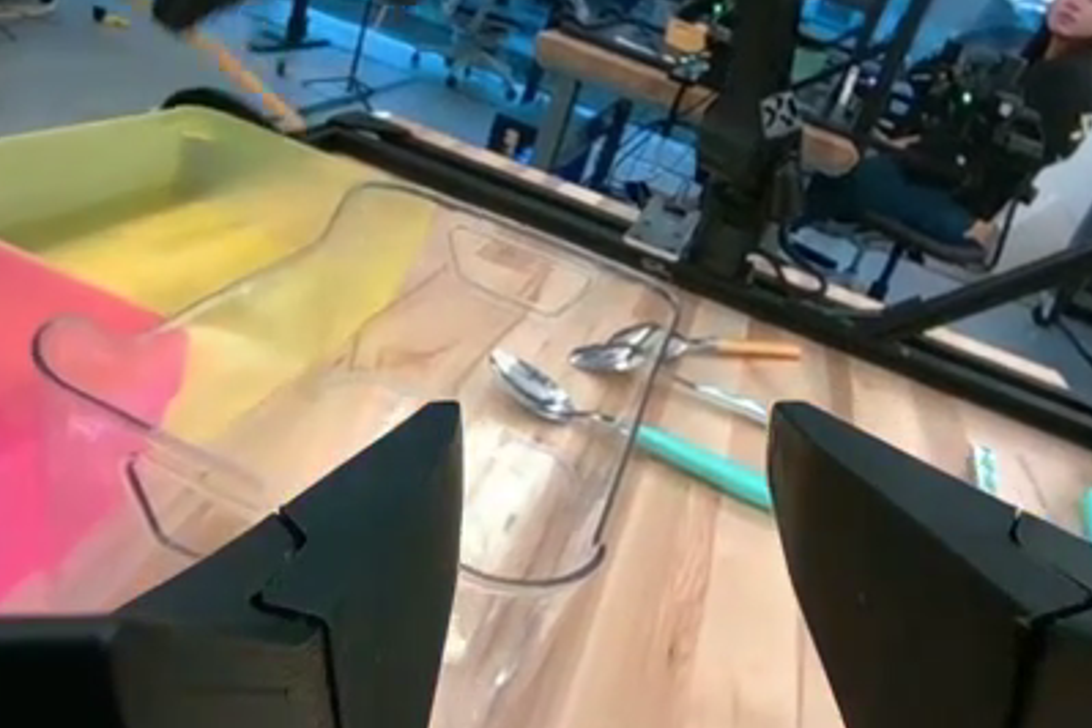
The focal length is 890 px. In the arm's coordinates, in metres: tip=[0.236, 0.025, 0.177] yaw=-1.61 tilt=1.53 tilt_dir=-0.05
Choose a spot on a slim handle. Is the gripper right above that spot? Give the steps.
Slim handle: pixel (693, 458)
Where the gripper would land: below the image
Offset right in the image ≈ 0.140 m
Offset up in the image ≈ 0.320 m
Image right, in the arm's axes = (cos(yaw), sin(yaw)) = (cos(-1.61), sin(-1.61)) = (-0.039, -0.999)
Image up, in the arm's axes = (-sin(yaw), cos(yaw)) = (0.999, -0.039)
Move = offset right * image right + offset up * image up = 0.140 * (-0.039, -0.999) + 0.320 * (0.999, -0.039) = (0.314, -0.152) m
Goal = tip + move = (0.236, 0.025) + (0.314, -0.152) = (0.550, -0.127) m
Length of the move = sqrt(0.314^2 + (-0.152)^2) = 0.349 m
Lined up (within 0.02 m)? 0.349 >= 0.02, so no
